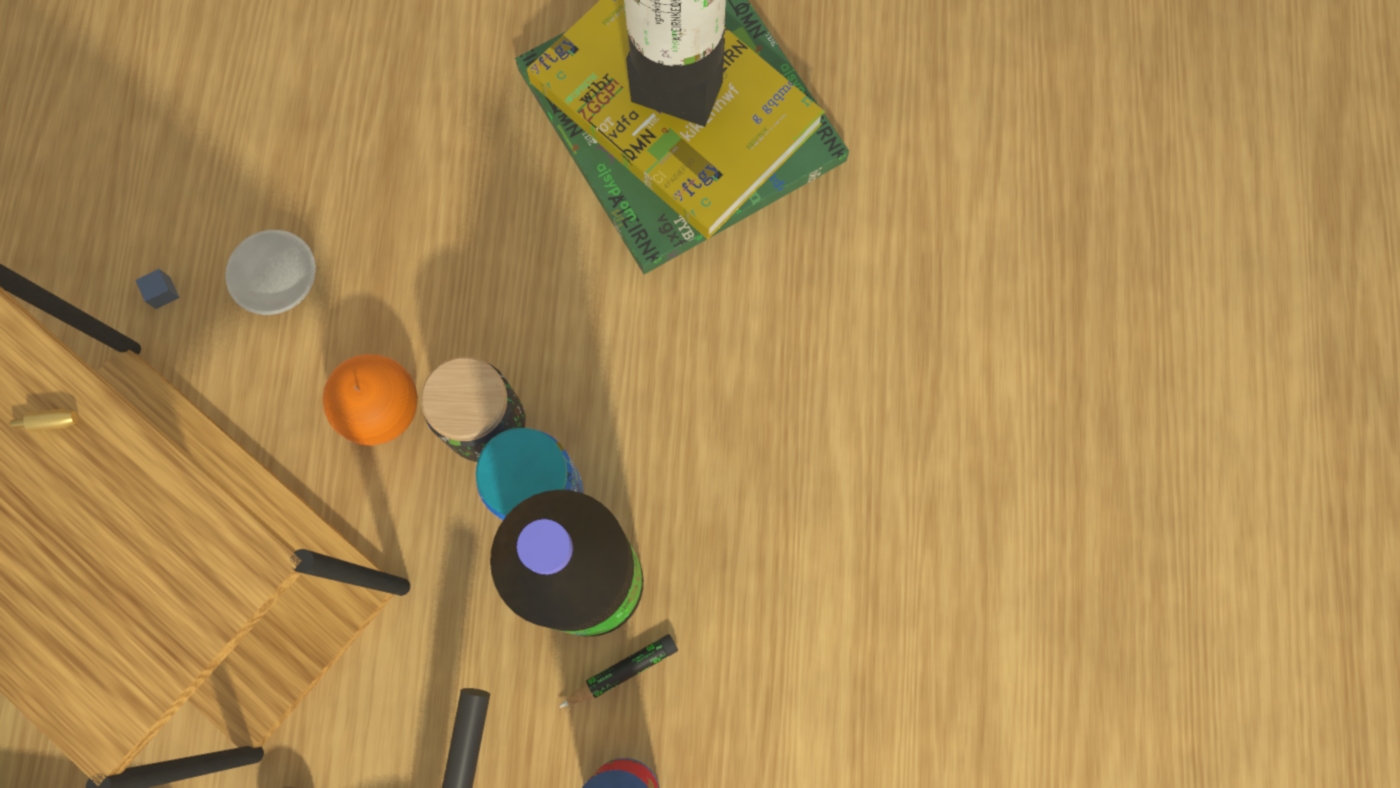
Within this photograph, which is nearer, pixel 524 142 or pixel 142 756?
pixel 142 756

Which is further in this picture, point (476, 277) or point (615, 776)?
point (476, 277)

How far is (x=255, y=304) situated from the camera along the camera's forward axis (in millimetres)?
1009

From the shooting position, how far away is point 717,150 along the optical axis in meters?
1.004

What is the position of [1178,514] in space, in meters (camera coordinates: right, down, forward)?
(0.404, 0.102, 0.982)

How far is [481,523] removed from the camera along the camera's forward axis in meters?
0.978

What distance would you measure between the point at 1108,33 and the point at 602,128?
1.585 feet

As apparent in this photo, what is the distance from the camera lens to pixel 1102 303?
1024 mm

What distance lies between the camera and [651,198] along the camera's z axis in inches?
40.16

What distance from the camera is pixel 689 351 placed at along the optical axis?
3.322 ft

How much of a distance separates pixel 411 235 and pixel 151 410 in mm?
264

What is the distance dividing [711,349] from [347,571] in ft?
1.216

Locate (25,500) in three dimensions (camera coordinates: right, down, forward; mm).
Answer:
(-423, 67, 728)

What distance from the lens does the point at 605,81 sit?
1018mm

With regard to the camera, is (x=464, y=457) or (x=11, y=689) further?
(x=464, y=457)

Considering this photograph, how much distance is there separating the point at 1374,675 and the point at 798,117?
0.666 m

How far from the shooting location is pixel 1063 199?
3.431ft
